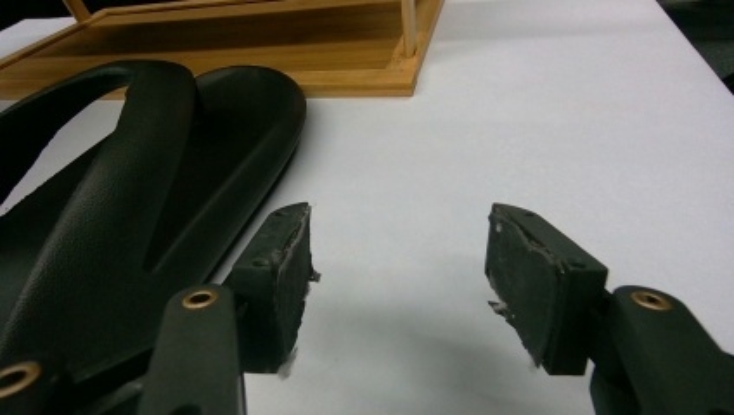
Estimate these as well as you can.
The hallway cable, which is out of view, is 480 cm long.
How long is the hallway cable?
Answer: The hallway cable is 480 cm long.
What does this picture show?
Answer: Two dark gripper jaws are held open over a white surface, with a black sandal on the left and a wooden rack at the back.
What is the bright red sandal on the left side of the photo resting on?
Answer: The sandal is black, not red, and it rests on a white surface.
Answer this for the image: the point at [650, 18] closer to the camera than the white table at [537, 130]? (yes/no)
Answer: no
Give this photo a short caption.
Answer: Open gripper beside a black sandal
